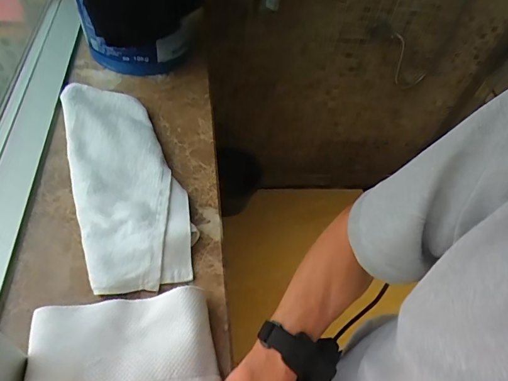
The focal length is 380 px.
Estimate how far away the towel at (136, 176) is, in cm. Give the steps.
Endpoints: (111, 91), (148, 291)
True size ≈ 31.1 cm
Size in the image = √((148 - 111)² + (291 - 91)²) = 203 px
Distance = focal length · true size / size in the image = 380 · 31.1 / 203 = 58.2 cm
